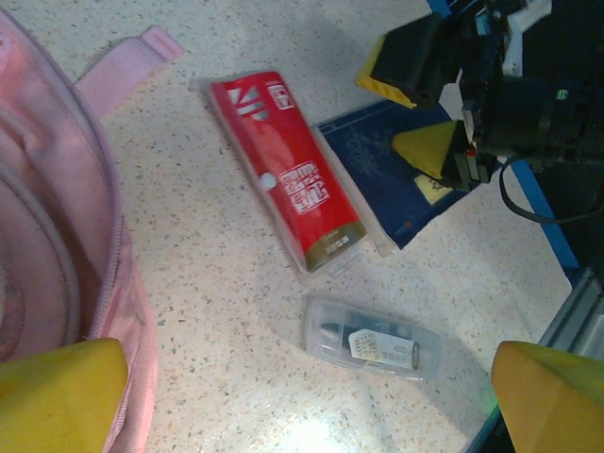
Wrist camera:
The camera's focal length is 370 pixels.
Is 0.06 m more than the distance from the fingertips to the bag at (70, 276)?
no
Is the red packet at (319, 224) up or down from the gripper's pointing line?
It's down in the gripper's frame.
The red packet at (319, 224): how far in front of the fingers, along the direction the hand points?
7.5 in in the pointing direction.
